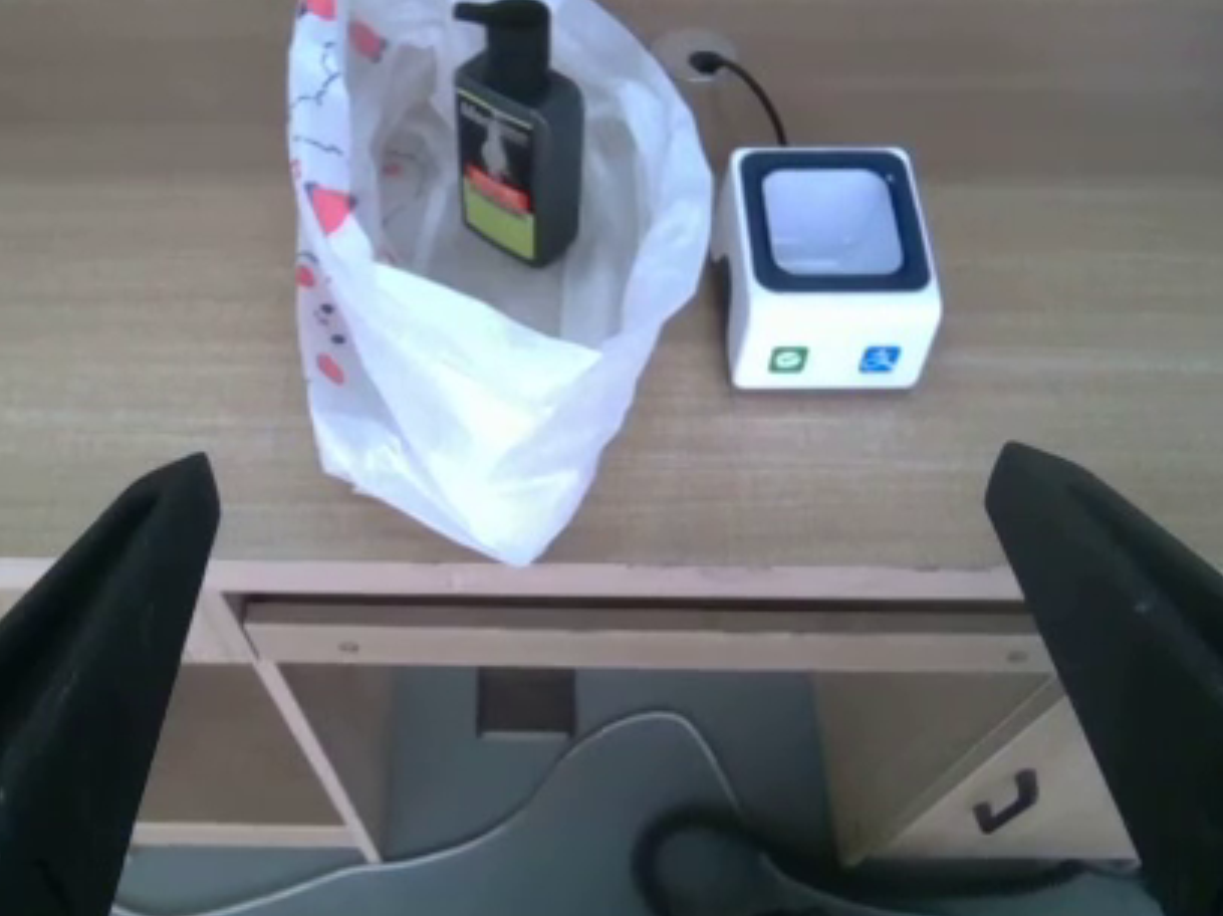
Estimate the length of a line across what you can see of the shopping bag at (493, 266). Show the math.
Real size ≈ 20.4 cm
Opposite edges: (296, 266), (703, 266)
Size in pixels = 703 - 296 = 407 px
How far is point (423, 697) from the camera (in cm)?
115.8
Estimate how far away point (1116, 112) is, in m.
0.62
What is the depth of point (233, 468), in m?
0.47
